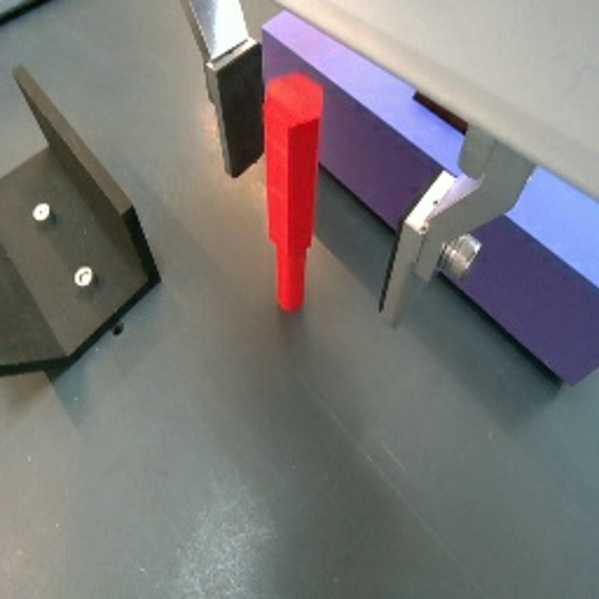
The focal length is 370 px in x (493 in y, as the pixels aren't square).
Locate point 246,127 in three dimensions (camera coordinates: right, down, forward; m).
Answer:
(-0.021, -0.058, 0.164)

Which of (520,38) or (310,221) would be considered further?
(310,221)

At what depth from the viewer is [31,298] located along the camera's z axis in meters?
0.198

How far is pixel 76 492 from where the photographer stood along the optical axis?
166mm

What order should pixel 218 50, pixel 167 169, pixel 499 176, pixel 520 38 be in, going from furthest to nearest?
pixel 167 169, pixel 218 50, pixel 499 176, pixel 520 38

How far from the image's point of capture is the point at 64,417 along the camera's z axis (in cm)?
18.0

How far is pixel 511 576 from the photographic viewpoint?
15.6cm

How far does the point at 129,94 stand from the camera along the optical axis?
28.0 centimetres

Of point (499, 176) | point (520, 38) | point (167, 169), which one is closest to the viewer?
point (520, 38)

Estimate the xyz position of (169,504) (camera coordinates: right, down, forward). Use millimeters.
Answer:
(-56, 70, 165)

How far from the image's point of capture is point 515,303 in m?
0.186

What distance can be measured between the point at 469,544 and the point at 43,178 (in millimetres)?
288

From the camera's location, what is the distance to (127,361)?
0.632ft

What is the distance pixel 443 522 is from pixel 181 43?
32.4 cm

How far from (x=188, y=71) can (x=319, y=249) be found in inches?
6.60

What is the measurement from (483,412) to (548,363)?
41mm

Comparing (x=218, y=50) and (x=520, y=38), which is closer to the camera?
(x=520, y=38)

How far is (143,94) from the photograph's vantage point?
280 millimetres

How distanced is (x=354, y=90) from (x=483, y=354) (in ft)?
0.427

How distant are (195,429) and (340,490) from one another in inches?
2.88

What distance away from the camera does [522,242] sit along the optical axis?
6.59 inches

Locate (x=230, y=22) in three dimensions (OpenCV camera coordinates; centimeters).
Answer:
(-2.4, -8.1, 14.1)

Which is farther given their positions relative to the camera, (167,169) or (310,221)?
(167,169)
